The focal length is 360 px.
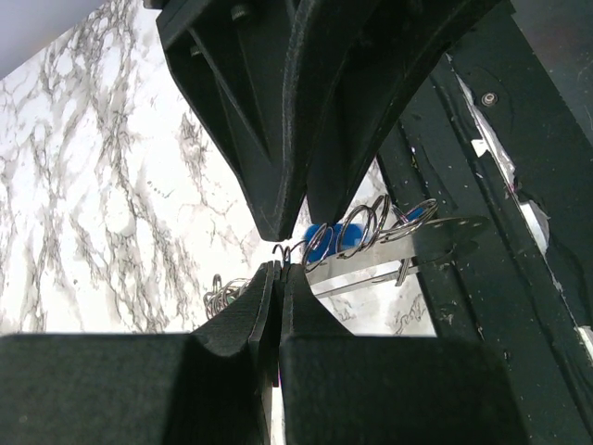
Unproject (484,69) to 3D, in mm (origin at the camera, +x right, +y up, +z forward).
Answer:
(163, 140, 318)

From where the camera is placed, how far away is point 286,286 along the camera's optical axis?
119 millimetres

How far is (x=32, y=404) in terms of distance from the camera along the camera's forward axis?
0.03 m

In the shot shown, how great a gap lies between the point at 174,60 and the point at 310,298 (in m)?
0.09

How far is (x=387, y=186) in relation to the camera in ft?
1.13

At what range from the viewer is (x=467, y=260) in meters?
0.29

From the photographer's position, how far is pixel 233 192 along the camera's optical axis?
402 mm

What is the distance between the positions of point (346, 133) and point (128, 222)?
0.40 metres

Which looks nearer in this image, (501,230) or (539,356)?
(539,356)

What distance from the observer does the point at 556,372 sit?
254 millimetres

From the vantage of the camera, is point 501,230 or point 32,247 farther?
point 32,247

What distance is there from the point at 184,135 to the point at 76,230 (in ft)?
0.68

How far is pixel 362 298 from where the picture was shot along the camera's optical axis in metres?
0.32

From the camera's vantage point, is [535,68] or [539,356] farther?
[535,68]

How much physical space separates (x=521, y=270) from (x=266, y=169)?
0.791ft

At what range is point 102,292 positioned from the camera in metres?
0.45

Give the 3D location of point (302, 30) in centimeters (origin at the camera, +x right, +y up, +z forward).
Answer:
(0.1, 4.2, 7.7)
